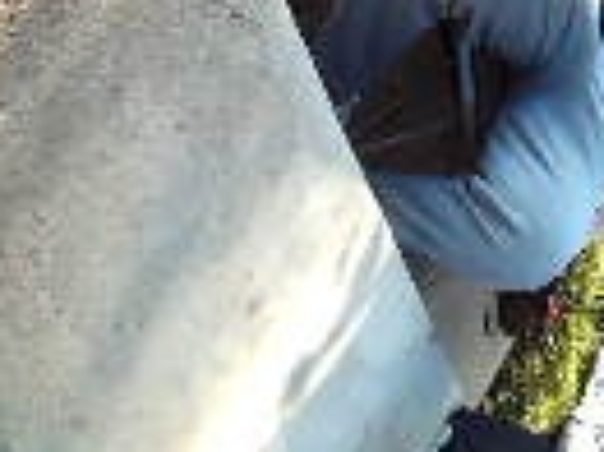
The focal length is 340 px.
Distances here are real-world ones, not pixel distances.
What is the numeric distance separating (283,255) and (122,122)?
0.14 m

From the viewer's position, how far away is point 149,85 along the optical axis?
15.2 cm

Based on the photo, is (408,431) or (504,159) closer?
(504,159)

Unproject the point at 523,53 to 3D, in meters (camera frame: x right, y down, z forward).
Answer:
(0.316, -0.243, 0.392)

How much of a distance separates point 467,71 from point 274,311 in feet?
1.37

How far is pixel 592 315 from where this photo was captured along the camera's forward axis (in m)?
3.66

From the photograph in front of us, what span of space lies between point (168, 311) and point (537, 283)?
417 millimetres

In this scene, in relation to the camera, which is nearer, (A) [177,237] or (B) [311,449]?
(A) [177,237]

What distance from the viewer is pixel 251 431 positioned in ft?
0.93

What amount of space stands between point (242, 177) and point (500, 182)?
0.36 m

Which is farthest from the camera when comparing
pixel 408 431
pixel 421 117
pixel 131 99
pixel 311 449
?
pixel 421 117

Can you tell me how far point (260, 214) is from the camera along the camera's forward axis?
222 millimetres

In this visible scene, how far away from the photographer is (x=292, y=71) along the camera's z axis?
20.2 centimetres

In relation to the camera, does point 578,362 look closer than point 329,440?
No

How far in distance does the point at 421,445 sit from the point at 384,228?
66.5 centimetres

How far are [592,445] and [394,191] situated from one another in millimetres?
5708

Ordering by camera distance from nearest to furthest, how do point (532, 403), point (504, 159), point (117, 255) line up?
point (117, 255)
point (504, 159)
point (532, 403)

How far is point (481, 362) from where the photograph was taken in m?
2.95

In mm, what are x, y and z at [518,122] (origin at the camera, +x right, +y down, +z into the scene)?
(330, -152, 448)

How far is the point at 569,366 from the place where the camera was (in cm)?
343.6

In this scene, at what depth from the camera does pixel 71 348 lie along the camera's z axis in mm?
165

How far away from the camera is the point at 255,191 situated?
214 mm

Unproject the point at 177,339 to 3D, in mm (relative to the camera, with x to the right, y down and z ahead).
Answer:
(-77, 70, 209)
